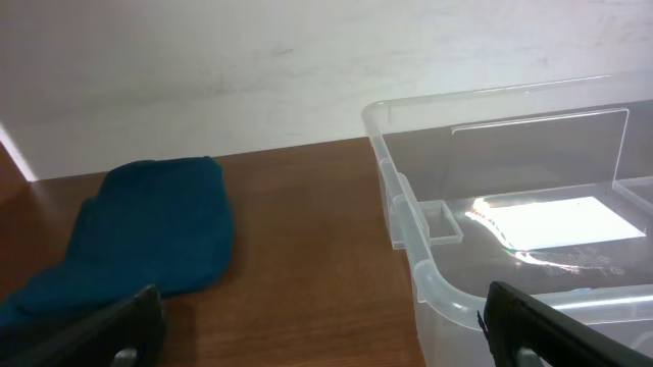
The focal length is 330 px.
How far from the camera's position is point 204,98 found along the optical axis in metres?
0.58

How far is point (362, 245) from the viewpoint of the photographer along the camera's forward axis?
0.37 m

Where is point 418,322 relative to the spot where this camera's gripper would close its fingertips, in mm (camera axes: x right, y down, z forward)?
(74, 77, 169)

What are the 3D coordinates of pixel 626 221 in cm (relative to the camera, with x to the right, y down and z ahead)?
(31.1, 3.9, 34.0)

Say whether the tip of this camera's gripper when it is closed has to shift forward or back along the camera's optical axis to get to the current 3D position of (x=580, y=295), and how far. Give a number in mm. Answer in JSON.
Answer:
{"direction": "forward", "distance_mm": 36}

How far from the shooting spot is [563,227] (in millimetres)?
344

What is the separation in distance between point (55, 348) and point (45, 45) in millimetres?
667

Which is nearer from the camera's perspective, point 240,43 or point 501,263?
point 501,263

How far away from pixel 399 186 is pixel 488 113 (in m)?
0.21

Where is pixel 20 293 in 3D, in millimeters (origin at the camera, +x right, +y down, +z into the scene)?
(-284, 100, 304)

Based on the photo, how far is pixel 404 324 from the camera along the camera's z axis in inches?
10.86

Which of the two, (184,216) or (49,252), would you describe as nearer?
(184,216)

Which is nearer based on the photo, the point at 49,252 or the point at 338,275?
the point at 338,275

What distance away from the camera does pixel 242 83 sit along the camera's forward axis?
571 mm

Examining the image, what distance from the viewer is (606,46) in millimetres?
570

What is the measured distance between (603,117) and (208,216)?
0.46 meters

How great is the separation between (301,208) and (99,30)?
17.15 inches

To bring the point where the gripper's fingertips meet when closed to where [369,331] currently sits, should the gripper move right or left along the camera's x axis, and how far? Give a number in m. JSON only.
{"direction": "right", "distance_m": 0.036}

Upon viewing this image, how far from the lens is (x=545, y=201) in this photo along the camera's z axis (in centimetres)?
38.5

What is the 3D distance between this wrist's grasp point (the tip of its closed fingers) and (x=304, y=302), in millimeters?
229

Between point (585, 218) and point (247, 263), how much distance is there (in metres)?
0.37

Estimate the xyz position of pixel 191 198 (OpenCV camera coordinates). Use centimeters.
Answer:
(-17.0, 1.7, 41.2)

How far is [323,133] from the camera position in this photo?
623mm

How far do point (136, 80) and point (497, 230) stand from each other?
594mm

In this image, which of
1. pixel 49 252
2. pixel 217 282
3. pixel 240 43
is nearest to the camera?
pixel 217 282

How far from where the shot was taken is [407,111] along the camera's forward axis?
0.35m

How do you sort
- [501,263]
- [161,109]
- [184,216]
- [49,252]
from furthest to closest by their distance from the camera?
[161,109] > [49,252] > [184,216] > [501,263]
